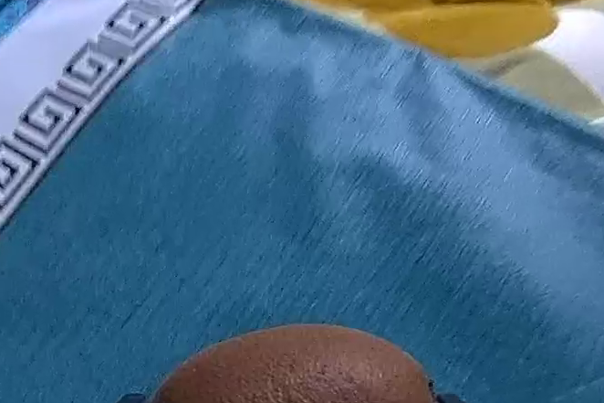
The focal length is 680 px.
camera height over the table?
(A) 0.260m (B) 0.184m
B
